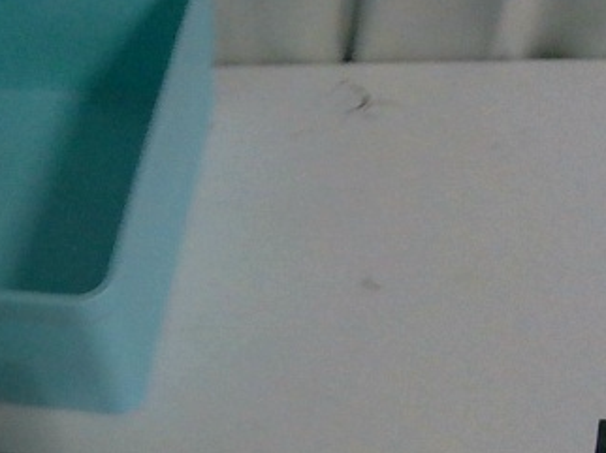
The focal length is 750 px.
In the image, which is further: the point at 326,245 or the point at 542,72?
the point at 542,72

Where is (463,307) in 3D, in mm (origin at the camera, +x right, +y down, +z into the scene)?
(78, 40, 380)

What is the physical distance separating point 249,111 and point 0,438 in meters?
0.25

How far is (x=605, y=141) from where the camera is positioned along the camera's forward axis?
460mm

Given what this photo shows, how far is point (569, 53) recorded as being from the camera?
51.6 cm

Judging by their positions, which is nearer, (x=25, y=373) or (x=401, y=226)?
(x=25, y=373)

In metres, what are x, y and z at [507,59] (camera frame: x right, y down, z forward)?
(0.129, -0.106, 0.512)

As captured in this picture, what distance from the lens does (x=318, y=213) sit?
1.372ft

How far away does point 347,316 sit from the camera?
37.4 centimetres

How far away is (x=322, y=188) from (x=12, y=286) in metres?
0.18

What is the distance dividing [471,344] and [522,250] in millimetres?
67

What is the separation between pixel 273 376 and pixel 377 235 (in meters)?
0.10

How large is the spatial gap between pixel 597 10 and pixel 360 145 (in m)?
0.17

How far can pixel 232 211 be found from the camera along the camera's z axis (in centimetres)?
41.8

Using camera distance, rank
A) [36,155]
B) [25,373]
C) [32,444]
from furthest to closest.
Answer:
[36,155] → [32,444] → [25,373]

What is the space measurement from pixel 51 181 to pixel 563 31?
0.33m

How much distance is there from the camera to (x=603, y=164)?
44.7 cm

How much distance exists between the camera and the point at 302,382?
348 millimetres

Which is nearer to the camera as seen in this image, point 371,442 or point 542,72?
point 371,442

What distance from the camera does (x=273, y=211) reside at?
41.9 cm

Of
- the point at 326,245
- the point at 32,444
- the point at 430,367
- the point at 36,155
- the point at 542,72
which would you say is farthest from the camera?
the point at 542,72

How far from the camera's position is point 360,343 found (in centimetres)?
36.4

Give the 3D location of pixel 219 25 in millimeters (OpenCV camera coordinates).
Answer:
(-53, -125, 476)
